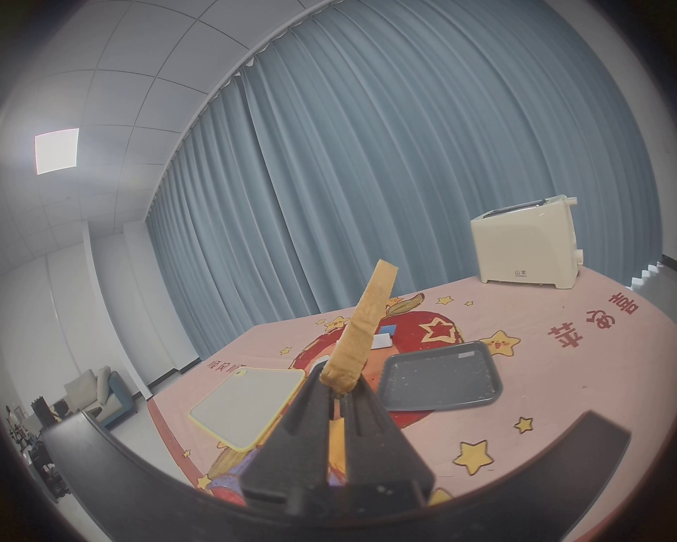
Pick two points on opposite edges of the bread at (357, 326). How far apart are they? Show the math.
Real span ~ 1.2 cm
Opposite edges: (348, 322), (374, 335)
Span in pixels = sqrt((374 - 348)**2 + (335 - 322)**2) = 29 px
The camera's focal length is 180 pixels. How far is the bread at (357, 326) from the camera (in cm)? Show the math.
Depth = focal length * real span / span in pixels = 180 * 1.2 / 29 = 7.4 cm
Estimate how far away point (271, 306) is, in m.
1.476
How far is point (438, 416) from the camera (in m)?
0.154
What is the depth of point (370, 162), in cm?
90.1
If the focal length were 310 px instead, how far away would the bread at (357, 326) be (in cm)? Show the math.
Depth = focal length * real span / span in pixels = 310 * 1.2 / 29 = 12.8 cm
